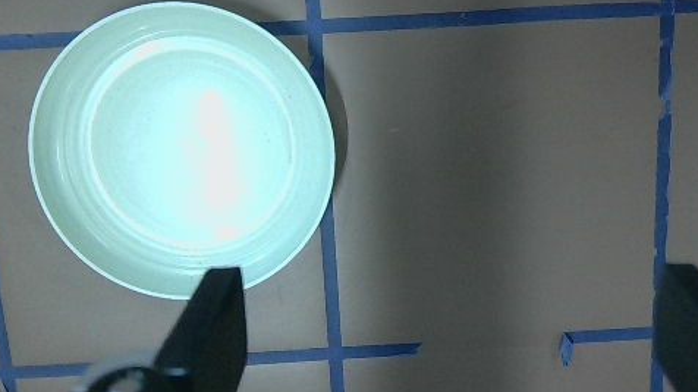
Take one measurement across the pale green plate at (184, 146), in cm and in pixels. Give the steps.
Actual size ≈ 19.5 cm
Opposite edges: (33, 175), (329, 121)
Apparent size = √((329 - 33)² + (175 - 121)²) = 301 px
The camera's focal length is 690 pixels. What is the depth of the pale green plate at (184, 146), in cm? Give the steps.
Distance = focal length × actual size / apparent size = 690 × 19.5 / 301 = 44.7 cm
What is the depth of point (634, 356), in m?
0.512
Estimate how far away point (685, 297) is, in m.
0.132
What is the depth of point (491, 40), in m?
0.461
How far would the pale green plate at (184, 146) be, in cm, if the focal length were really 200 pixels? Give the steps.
Distance = focal length × actual size / apparent size = 200 × 19.5 / 301 = 13.0 cm
